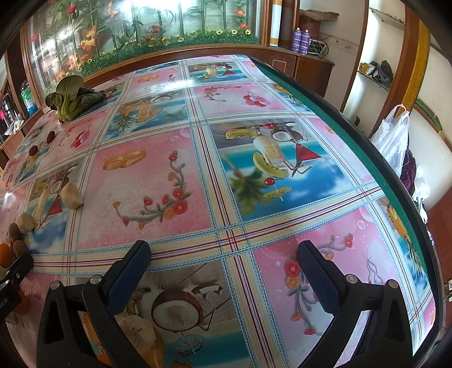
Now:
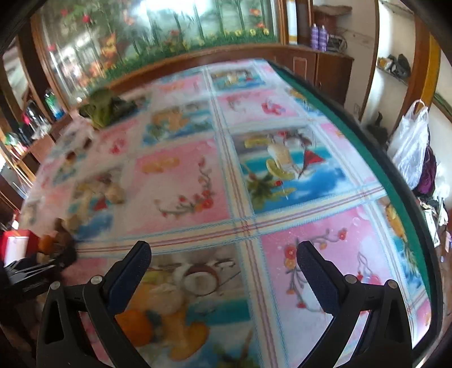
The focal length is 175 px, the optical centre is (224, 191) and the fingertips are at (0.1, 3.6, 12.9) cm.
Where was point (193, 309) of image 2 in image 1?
[172, 349]
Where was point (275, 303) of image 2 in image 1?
[278, 332]
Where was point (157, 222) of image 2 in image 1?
[117, 231]
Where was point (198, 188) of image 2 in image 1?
[168, 188]
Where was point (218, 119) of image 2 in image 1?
[194, 109]
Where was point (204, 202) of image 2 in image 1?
[176, 206]
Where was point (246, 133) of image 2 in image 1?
[227, 124]
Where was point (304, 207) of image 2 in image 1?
[302, 211]
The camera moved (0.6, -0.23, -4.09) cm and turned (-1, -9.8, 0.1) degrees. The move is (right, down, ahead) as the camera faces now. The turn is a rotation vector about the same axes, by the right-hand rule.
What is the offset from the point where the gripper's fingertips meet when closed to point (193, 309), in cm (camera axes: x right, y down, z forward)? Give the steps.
Match in image 1: (172, 349)
Lens distortion: too large to triangulate
Estimated depth ≈ 11.8 cm
Right of the camera ≈ -2.5 cm
Down from the camera ≈ 9.7 cm
Offset = (right, down, depth) - fingertips = (-2.5, 9.7, 11.8) - (0.1, 3.6, 12.9) = (-2.6, 6.1, -1.1) cm
Would the fingertips close on that exact spot? no
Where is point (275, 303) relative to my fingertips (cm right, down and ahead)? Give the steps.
Match in image 1: (278, 332)
Lens distortion: too large to triangulate
Estimated depth ≈ 11.3 cm
Right of the camera ≈ 4.1 cm
Down from the camera ≈ 8.8 cm
Offset = (right, down, depth) - fingertips = (4.1, 8.8, 11.3) - (0.1, 3.6, 12.9) = (4.0, 5.2, -1.6) cm
Would the fingertips close on that exact spot? no
